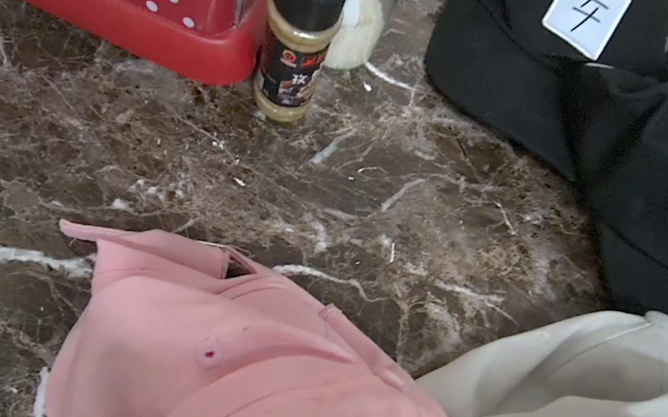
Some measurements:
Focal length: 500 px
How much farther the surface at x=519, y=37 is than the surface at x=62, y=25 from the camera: 6.8 cm.
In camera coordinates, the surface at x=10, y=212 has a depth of 25.6 cm.
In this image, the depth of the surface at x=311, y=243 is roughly 29.9 cm.
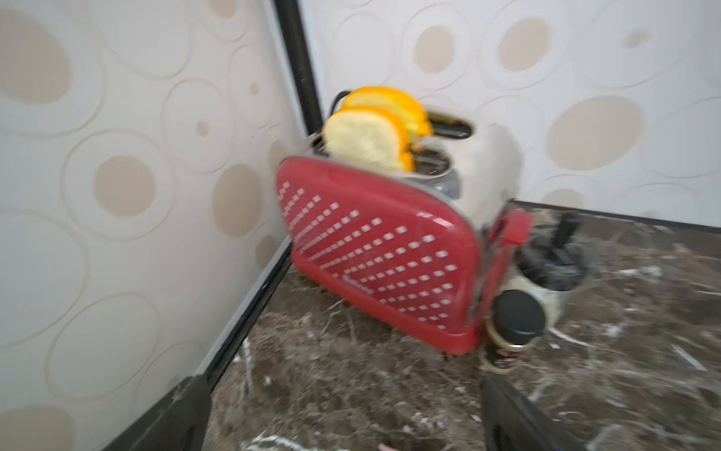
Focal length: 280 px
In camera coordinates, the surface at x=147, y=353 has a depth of 31.3 cm.
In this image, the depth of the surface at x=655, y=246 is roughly 39.9 cm.
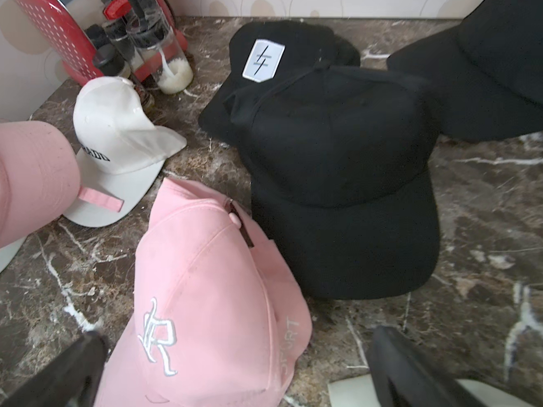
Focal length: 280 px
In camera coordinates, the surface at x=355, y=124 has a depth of 23.3 cm.
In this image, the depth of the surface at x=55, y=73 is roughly 61.0 cm.
